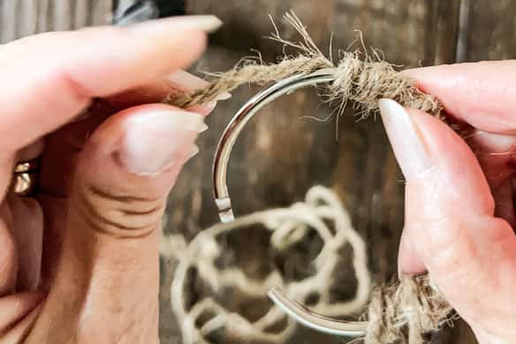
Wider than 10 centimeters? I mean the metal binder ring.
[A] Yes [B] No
B
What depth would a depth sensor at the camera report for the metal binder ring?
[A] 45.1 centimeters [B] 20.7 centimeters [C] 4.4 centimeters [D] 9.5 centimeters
B
